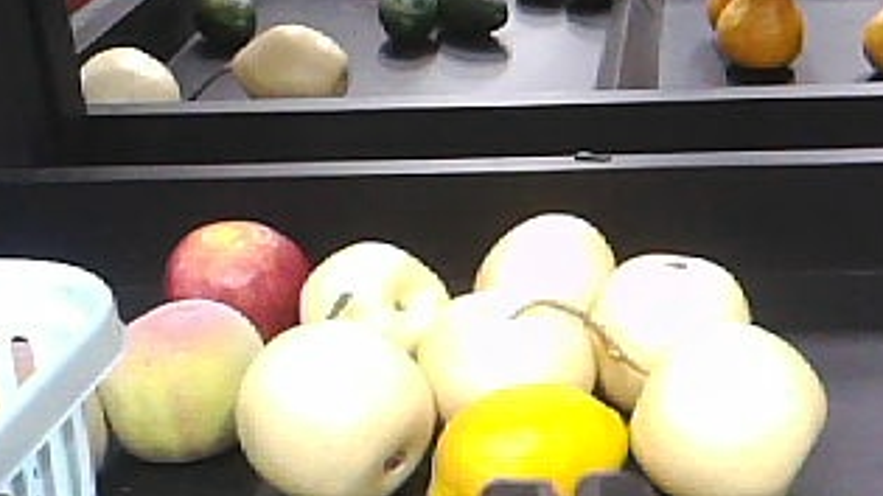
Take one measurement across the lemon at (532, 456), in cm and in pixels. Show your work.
Physical size ≈ 8.2 cm
Endpoints: (431, 459), (625, 454)
Size in pixels = √((625 − 431)² + (459 − 454)²) = 194 px
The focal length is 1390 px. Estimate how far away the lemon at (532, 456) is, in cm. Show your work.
Depth = focal length × physical size ÷ size in pixels = 1390 × 8.2 ÷ 194 = 58.8 cm
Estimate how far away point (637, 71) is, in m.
1.145
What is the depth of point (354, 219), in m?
0.833
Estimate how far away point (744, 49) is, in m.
1.185
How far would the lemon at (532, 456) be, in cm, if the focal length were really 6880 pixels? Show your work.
Depth = focal length × physical size ÷ size in pixels = 6880 × 8.2 ÷ 194 = 290.8 cm
